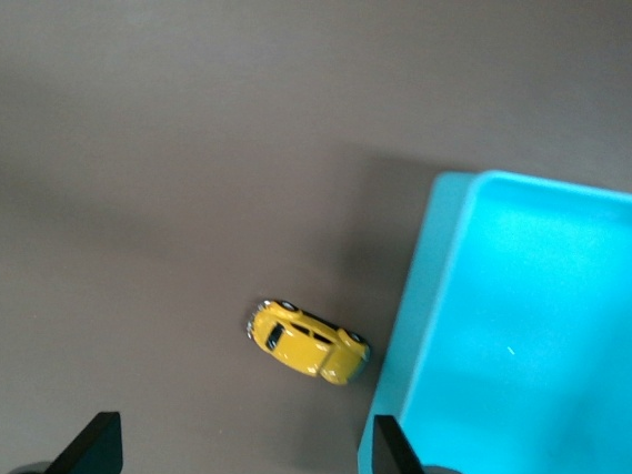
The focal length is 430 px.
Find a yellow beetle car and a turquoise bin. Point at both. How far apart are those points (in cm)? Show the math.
Yellow beetle car: at (302, 341), depth ≈ 37.1 cm
Turquoise bin: at (504, 383), depth ≈ 40.7 cm
Offset across the image ≈ 20.0 cm
Depth offset = 40.7 − 37.1 = 3.6 cm
Distance = √(offset across the image² + depth offset²) = √(20.0² + 3.6²) = 20.3 cm
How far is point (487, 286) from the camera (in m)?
0.378
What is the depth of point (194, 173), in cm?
36.0
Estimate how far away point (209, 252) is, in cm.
38.2
